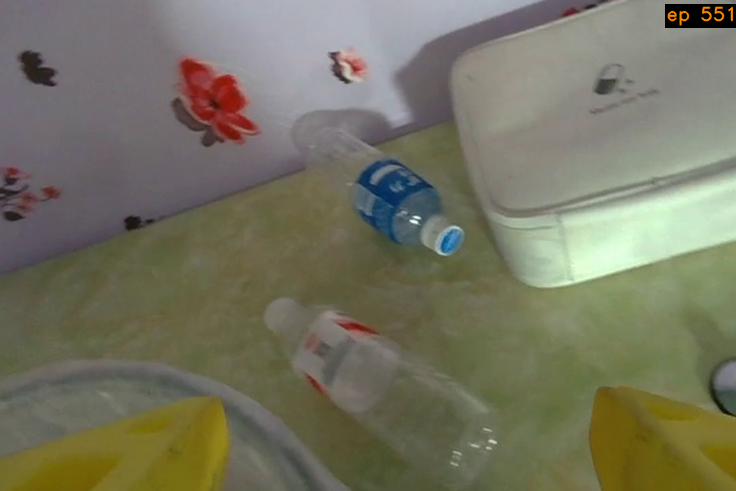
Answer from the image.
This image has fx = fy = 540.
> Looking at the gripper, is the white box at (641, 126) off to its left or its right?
right
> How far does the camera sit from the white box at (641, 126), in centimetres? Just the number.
39.6
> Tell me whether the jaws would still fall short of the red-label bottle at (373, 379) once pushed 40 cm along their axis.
no
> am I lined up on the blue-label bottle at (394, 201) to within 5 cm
no
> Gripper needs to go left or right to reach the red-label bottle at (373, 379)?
left
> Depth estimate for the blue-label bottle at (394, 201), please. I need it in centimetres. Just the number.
47.8
